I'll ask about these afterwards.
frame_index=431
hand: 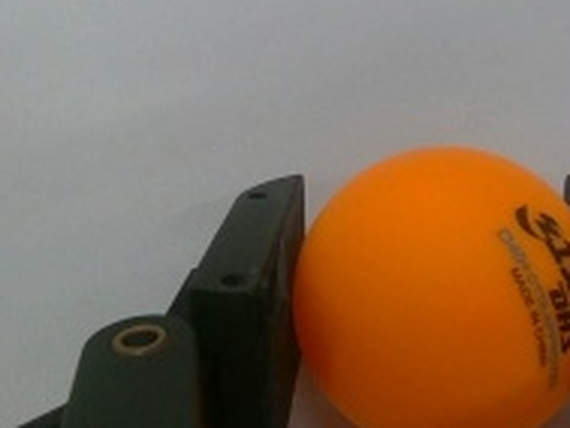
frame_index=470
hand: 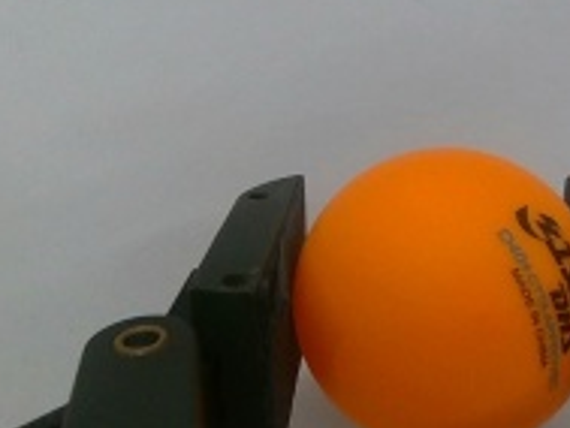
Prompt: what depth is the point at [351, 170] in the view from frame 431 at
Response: Approx. 4.8in.

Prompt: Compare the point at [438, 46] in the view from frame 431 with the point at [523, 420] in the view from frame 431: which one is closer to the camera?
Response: The point at [523, 420] in the view from frame 431.

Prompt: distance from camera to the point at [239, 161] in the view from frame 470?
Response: Approx. 6.1in.

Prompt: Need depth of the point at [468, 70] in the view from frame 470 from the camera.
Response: Approx. 6.4in.

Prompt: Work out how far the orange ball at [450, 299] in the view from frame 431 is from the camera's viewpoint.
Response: Approx. 2.4in.

